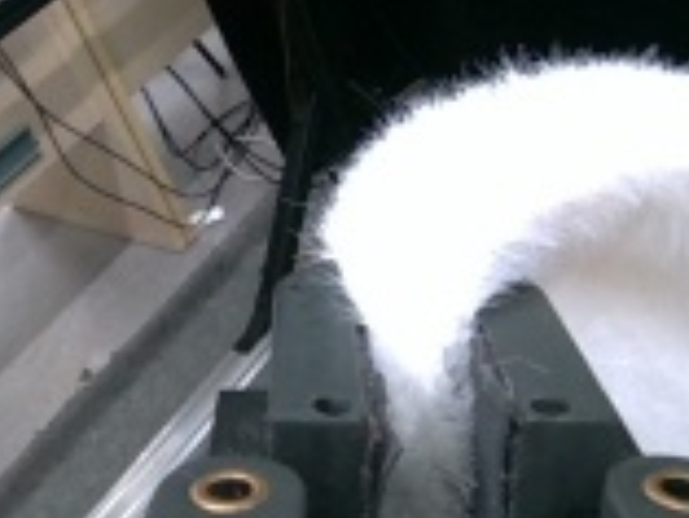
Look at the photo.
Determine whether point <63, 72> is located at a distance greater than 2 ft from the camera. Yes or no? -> Yes.
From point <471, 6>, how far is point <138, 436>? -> It's about 2.8 ft.
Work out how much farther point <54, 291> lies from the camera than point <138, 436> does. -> Approximately 1.1 ft.
